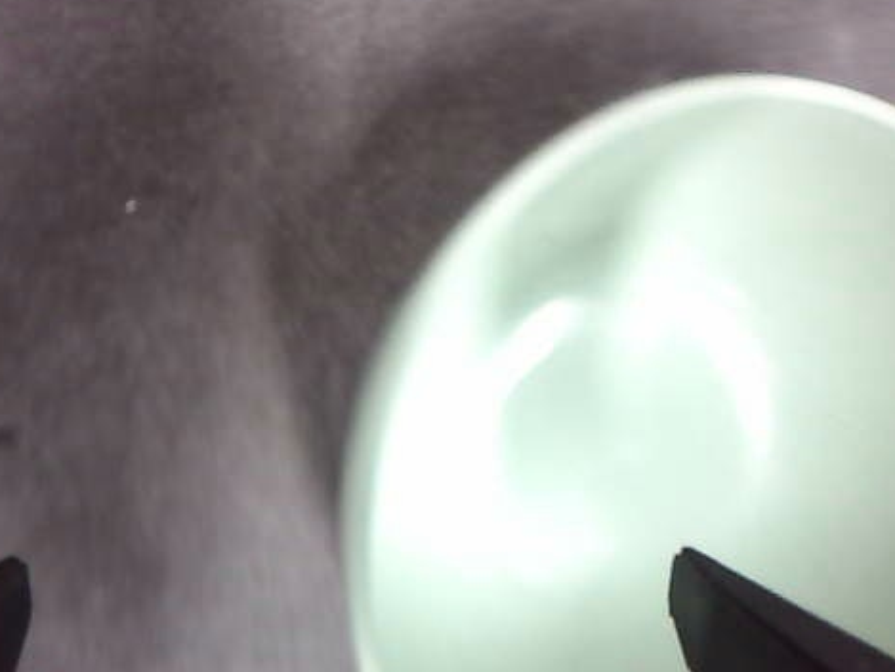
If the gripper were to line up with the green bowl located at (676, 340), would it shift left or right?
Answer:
Right
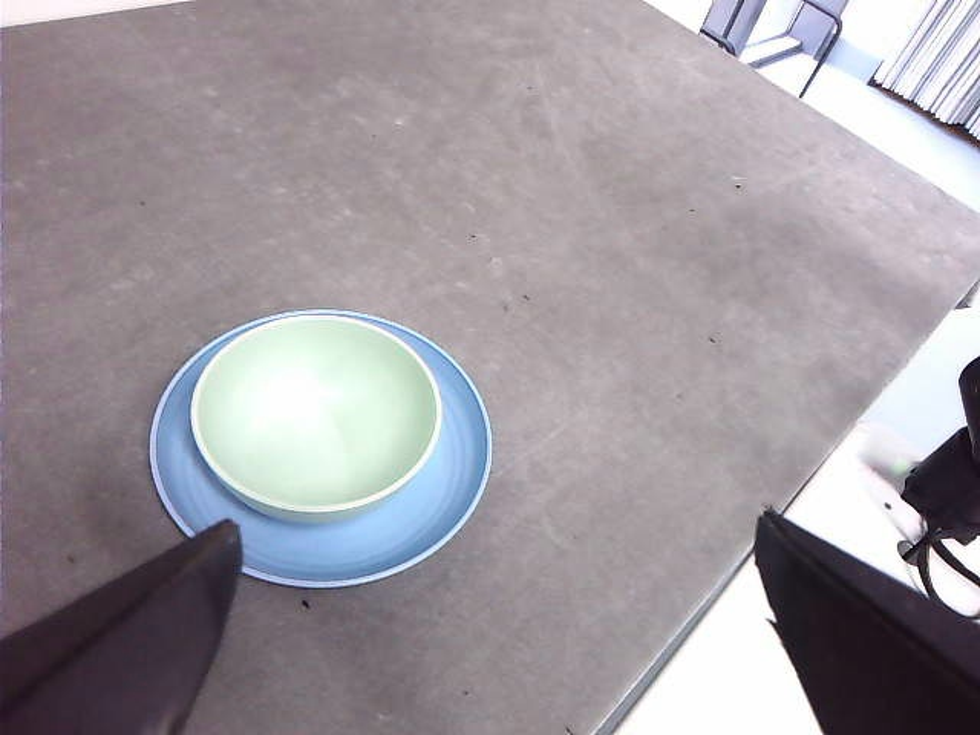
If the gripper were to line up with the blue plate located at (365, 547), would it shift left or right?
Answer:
Left
